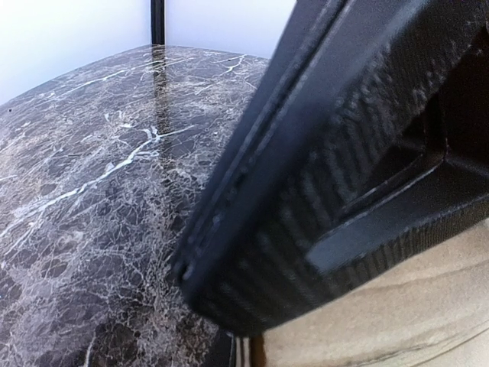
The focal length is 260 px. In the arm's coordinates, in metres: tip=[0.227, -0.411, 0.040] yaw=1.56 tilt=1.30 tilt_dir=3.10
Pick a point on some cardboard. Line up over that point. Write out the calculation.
Cardboard: at (397, 322)
Where the gripper would land: (244, 323)
Offset right in the picture ≈ 0.097 m
Offset up in the picture ≈ 0.005 m
Picture right, in the arm's axes = (cos(yaw), sin(yaw)) = (cos(1.56), sin(1.56)) = (0.011, 1.000)
Picture up, in the arm's axes = (-sin(yaw), cos(yaw)) = (-1.000, 0.011)
Move = offset right * picture right + offset up * picture up = 0.097 * (0.011, 1.000) + 0.005 * (-1.000, 0.011) = (-0.004, 0.097) m
New position = tip + move = (0.227, -0.411) + (-0.004, 0.097) = (0.223, -0.314) m
Length of the move = sqrt((-0.004)^2 + 0.097^2) = 0.097 m
Lined up before the move (within 0.02 m)? 0.097 >= 0.02, so no
